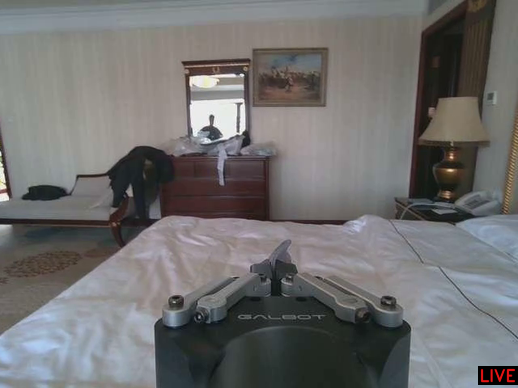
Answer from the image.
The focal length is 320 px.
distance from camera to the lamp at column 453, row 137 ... 2.09 metres
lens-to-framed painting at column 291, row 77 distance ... 3.48 metres
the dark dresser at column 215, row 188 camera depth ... 3.31 metres
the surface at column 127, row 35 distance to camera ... 3.56 metres
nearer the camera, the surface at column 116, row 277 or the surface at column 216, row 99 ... the surface at column 116, row 277
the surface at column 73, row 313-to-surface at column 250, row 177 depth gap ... 2.38 metres
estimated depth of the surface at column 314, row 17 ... 3.36 metres
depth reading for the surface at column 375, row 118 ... 3.50 metres
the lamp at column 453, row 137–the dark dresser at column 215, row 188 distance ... 2.15 metres
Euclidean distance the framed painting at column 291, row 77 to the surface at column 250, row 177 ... 1.24 metres
